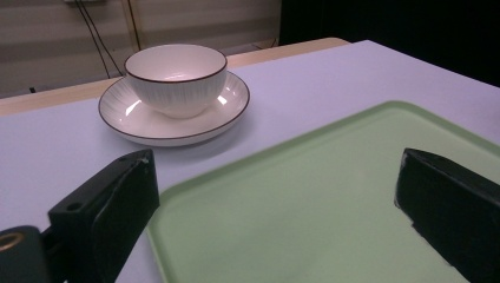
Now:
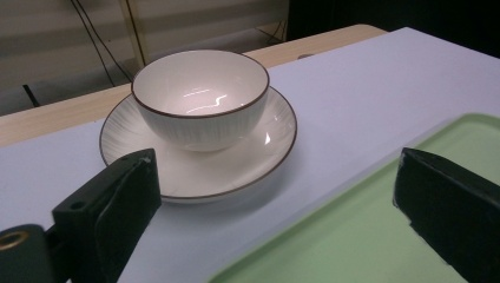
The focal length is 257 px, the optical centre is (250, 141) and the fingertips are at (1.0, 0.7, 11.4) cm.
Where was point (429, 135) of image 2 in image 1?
[354, 113]
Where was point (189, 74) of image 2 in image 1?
[171, 61]
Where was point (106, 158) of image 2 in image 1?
[105, 118]
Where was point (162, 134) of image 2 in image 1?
[145, 98]
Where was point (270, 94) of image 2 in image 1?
[229, 76]
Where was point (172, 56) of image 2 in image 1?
[159, 47]
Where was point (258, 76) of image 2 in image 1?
[219, 60]
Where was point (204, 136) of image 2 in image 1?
[174, 98]
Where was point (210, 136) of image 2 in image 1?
[178, 99]
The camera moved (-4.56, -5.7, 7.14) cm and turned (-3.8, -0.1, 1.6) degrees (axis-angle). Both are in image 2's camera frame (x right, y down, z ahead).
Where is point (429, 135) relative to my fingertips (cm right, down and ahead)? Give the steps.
Match in image 1: (354, 113)
Lens distortion: small
Without the rotation = (354, 113) rotated by (3.8, 0.1, -1.6) degrees = (354, 93)
Shift in x = 354 − 429 = -75 px
Pixels from centre = 354 − 250 = 104 px
Depth = (focal length × move right − pixels from centre × move ahead) / shift = (257 × (-4.56) − 104 × 7.14) / (-75) = (-1171.92 − 742.56) / (-75) = -1914.48 / (-75) = 25.5 cm
Right of the camera ≈ 18.0 cm
Down from the camera ≈ -0.7 cm
Offset = (right, down, depth) − fingertips = (18.0, -0.7, 25.5) − (1.0, 0.7, 11.4) = (17.0, -1.4, 14.1) cm
Between the fingers? no
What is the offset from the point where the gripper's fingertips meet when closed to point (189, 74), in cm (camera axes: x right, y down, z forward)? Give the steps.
Match in image 1: (171, 61)
Lens distortion: small
Without the rotation = (171, 61) rotated by (3.8, 0.1, -1.6) degrees = (167, 44)
Shift in y = 44 − 74 = -30 px
Pixels from centre = 44 − 141 = -97 px
Depth = (focal length × move down − pixels from centre × move ahead) / shift = (257 × (-5.7) − (-97) × 7.14) / (-30) = (-1464.9 − (-692.58)) / (-30) = -772.32 / (-30) = 25.7 cm
Right of the camera = (x − centre x) × depth / focal length = (189 − 250) × 25.7 / 257 = -6.1 cm
Down from the camera = (y − centre y) × depth / focal length = (74 − 141) × 25.7 / 257 = -6.7 cm
Offset = (right, down, depth) − fingertips = (-6.1, -6.7, 25.7) − (1.0, 0.7, 11.4) = (-7.1, -7.4, 14.3) cm
Between the fingers? no
